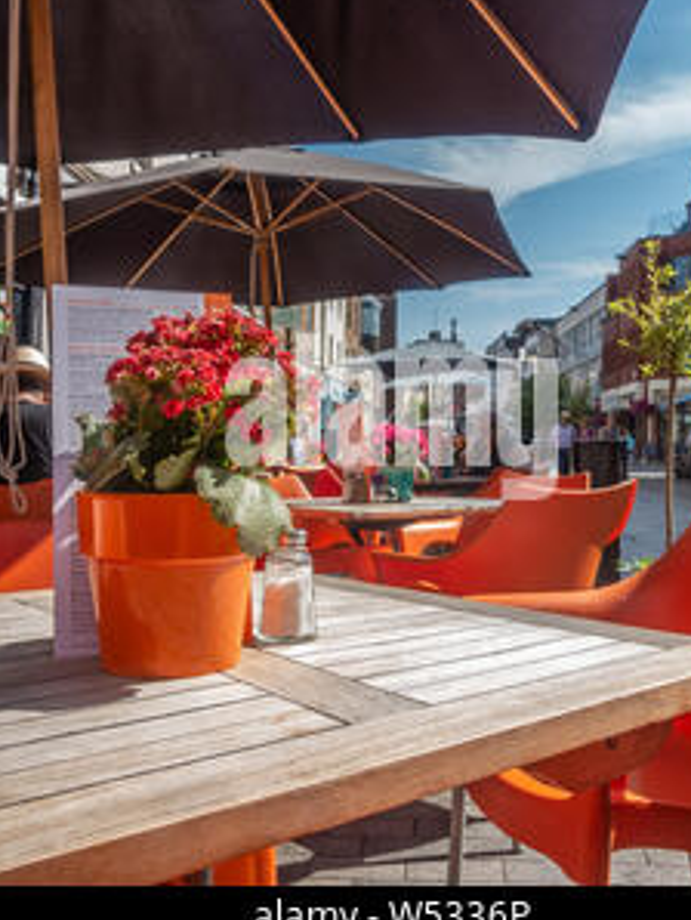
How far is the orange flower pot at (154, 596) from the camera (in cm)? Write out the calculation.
Opposite edges: (165, 493), (165, 679)
Physical span ≈ 24.0 cm
Span in the image = 679 − 493 = 186 px
Focal length ≈ 850 px
Depth = focal length × physical span ÷ span in the image = 850 × 24.0 ÷ 186 = 109.7 cm
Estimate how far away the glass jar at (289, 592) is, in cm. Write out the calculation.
Opposite edges: (295, 528), (294, 642)
Physical span ≈ 18.1 cm
Span in the image = √((295 − 294)² + (642 − 528)²) = 114 px
Depth = focal length × physical span ÷ span in the image = 850 × 18.1 ÷ 114 = 135.0 cm
